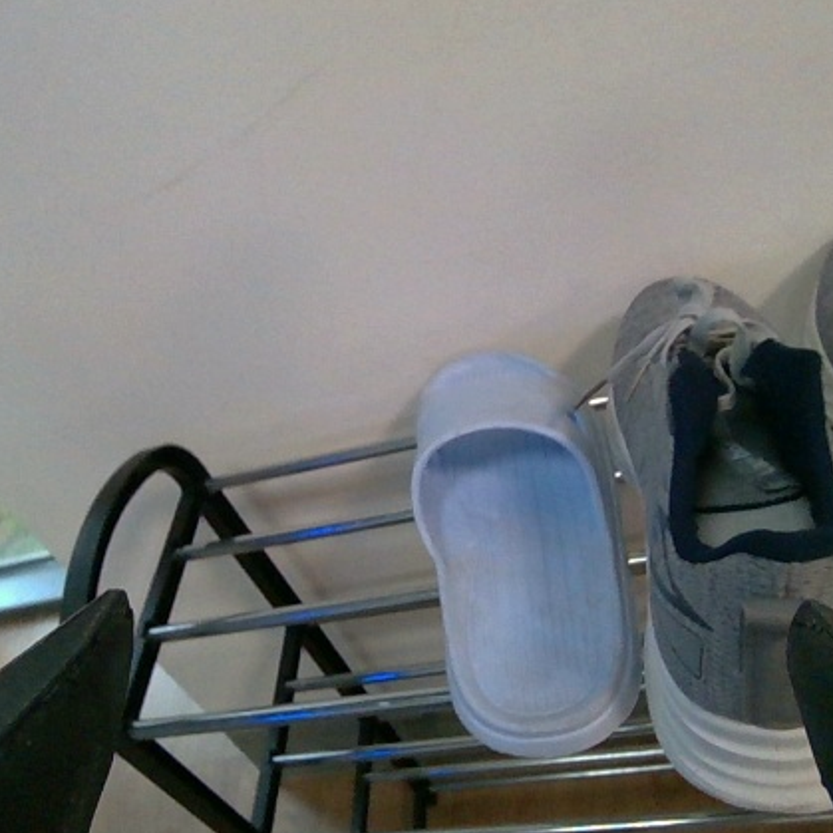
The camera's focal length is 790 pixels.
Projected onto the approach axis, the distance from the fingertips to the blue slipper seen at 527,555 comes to 22.7cm.
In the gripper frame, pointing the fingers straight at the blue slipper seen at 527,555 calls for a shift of 5.4cm to the right and 16.8cm down.
